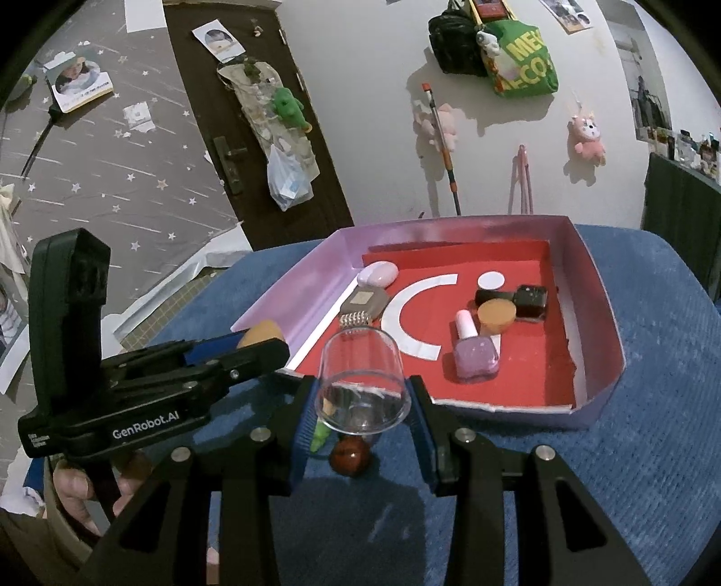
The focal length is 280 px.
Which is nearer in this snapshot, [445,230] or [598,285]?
[598,285]

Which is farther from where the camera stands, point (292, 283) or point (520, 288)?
point (292, 283)

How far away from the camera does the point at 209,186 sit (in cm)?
78.6

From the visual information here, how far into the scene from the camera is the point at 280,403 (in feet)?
0.835

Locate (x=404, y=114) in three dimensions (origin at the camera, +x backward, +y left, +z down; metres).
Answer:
(-1.144, -0.223, -1.022)

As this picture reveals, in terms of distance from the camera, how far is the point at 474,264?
325mm

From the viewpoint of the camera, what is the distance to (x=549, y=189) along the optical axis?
3.500 ft

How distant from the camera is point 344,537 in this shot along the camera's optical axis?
138 millimetres

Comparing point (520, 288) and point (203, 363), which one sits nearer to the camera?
point (203, 363)

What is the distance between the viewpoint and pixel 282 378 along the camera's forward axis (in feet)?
0.922

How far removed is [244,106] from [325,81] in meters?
0.573

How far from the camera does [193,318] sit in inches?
19.60

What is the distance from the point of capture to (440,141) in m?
1.086

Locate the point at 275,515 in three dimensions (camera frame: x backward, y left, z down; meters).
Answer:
(-0.160, 0.065, 0.152)

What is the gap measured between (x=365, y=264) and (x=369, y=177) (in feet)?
4.263

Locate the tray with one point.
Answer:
[600, 289]

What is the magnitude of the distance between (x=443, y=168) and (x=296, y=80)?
0.986 m

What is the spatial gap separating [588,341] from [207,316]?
0.578 m

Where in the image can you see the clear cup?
[363,379]
